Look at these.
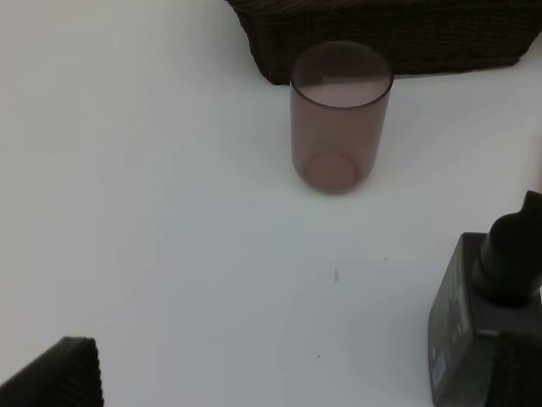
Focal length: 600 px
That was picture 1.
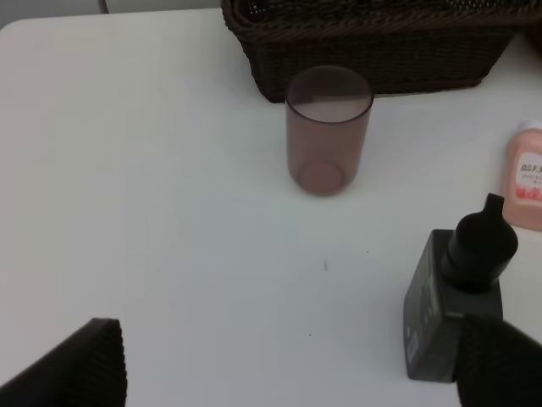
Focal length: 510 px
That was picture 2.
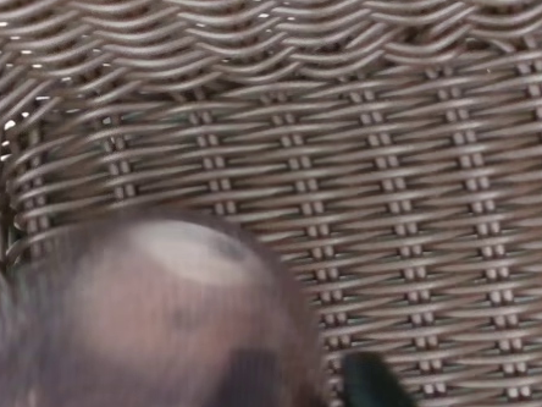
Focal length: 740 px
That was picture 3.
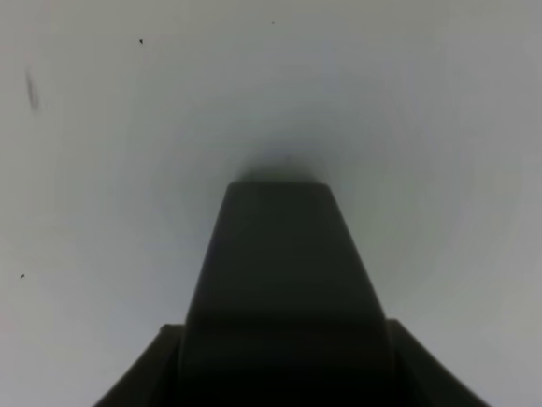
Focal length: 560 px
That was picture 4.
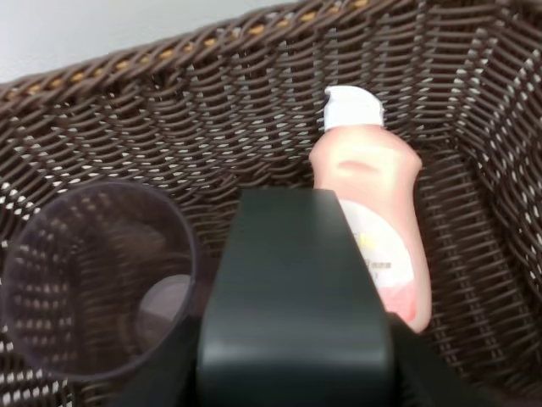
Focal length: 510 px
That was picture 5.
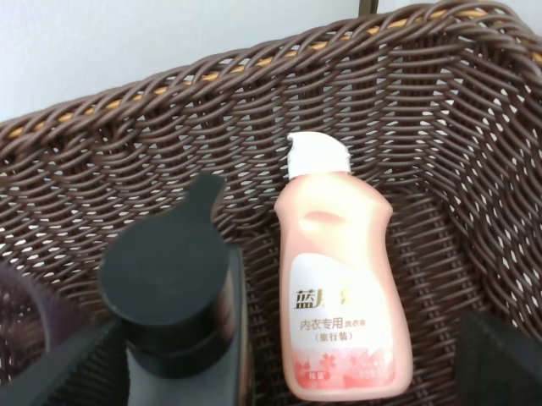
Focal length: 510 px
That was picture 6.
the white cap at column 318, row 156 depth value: 231 mm
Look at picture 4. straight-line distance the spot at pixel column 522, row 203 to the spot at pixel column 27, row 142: 174 mm
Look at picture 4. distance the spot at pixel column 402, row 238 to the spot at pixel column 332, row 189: 31 mm
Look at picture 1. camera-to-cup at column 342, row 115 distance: 368 mm
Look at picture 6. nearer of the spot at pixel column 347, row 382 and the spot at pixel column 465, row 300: the spot at pixel column 347, row 382
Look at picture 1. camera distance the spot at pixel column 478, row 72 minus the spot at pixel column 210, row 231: 104 mm
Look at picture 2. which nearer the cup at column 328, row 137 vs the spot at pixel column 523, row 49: the cup at column 328, row 137
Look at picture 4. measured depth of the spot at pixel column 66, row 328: 214 mm
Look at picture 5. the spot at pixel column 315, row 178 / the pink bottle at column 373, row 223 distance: 37 mm
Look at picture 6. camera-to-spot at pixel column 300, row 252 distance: 224 mm
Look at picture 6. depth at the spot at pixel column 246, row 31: 327 mm
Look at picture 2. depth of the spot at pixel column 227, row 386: 338 mm
